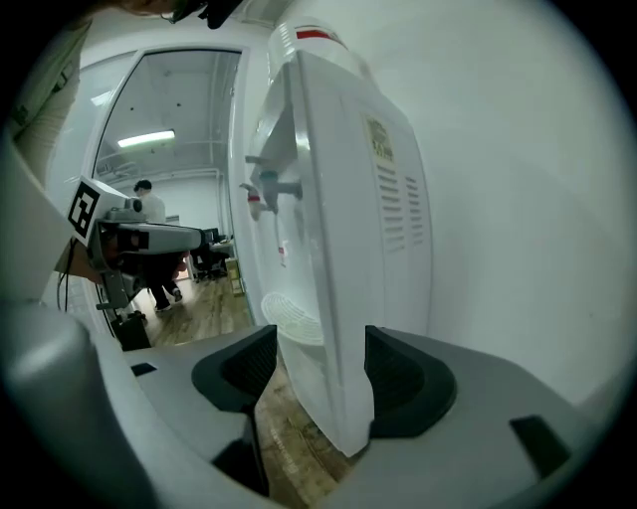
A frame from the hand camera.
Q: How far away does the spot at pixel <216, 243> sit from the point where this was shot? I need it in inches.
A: The camera is 135.8 inches from the spot at pixel <216, 243>.
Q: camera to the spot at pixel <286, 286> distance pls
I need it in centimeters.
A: Depth: 32.0 centimeters.
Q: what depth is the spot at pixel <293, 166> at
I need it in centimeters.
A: 21.5 centimeters or so.
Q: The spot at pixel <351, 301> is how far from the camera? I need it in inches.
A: 6.0 inches.
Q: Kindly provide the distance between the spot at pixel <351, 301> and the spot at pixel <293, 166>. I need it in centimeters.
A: Around 21.1 centimeters.
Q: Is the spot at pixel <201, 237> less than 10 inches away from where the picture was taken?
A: Yes.
